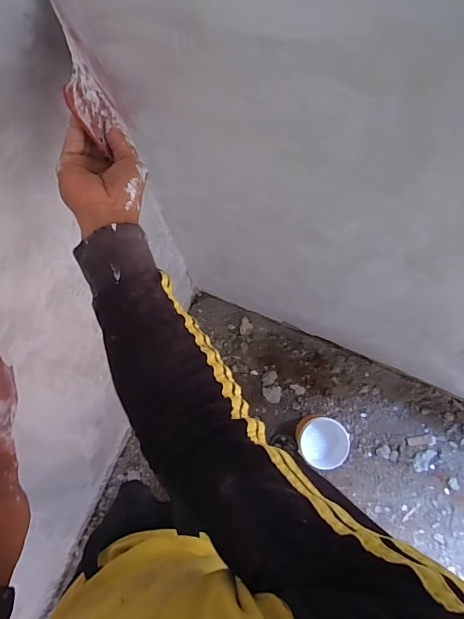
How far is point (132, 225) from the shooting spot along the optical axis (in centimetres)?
39.3

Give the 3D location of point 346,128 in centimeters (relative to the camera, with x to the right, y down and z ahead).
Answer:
(11.9, -18.9, 40.0)

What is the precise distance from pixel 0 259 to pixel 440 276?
622 millimetres

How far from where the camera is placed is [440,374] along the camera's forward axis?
1092mm

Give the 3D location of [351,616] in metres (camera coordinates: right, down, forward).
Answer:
(0.056, 0.144, 0.181)

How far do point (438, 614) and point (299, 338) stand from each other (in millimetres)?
1235

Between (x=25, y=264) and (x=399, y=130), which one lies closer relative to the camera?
(x=399, y=130)

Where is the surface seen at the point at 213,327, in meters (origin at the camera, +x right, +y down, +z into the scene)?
(-0.067, 0.067, 1.423)

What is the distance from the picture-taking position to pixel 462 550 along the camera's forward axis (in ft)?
3.98

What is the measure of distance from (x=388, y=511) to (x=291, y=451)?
367 mm

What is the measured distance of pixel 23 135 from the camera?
43.2 cm

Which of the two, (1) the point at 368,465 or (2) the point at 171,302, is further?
(1) the point at 368,465

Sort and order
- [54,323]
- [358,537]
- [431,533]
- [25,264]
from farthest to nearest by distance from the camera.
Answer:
1. [431,533]
2. [54,323]
3. [25,264]
4. [358,537]

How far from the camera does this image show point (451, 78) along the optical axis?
0.31m

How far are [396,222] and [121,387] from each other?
0.41 metres

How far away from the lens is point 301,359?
4.548 ft

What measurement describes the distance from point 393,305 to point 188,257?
54.5 centimetres

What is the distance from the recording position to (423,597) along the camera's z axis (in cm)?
19.1

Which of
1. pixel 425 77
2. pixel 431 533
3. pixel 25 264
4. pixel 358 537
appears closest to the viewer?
pixel 358 537

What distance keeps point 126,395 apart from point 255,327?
3.511 ft

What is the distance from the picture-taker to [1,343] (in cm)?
53.1

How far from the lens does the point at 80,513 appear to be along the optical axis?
1.13m

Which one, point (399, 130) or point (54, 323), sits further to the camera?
point (54, 323)
